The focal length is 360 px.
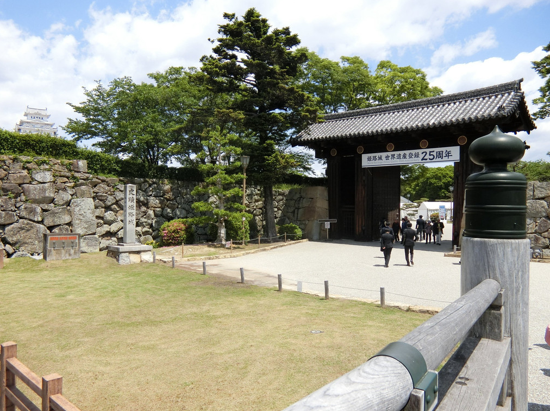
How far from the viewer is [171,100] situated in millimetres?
20168

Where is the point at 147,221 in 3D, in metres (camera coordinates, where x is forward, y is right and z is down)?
(17.71, -6.31, 0.78)

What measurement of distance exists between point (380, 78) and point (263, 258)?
61.9ft

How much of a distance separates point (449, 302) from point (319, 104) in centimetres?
2117

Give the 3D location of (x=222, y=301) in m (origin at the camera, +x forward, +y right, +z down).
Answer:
(7.92, -1.18, 2.13)

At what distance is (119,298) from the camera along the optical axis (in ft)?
26.9

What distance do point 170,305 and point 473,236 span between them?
668 cm

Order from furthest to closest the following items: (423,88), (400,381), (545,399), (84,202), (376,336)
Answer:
1. (423,88)
2. (84,202)
3. (376,336)
4. (545,399)
5. (400,381)

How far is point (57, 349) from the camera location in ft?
17.2

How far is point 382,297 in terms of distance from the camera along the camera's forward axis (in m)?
7.32

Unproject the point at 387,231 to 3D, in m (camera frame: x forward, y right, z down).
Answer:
(11.99, 3.80, 0.86)

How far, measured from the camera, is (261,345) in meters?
5.31

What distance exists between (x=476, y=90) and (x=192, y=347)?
16685mm

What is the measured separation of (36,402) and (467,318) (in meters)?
4.58

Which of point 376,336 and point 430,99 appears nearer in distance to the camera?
point 376,336

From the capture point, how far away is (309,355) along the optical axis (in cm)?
490

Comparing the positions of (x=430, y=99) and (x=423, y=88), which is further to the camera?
(x=423, y=88)

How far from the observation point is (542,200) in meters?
14.1

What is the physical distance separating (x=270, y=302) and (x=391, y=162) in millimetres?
12156

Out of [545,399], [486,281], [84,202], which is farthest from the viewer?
[84,202]

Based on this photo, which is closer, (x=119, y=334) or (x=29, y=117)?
(x=119, y=334)

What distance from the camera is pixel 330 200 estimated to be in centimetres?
2079

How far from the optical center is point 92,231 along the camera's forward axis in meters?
15.3
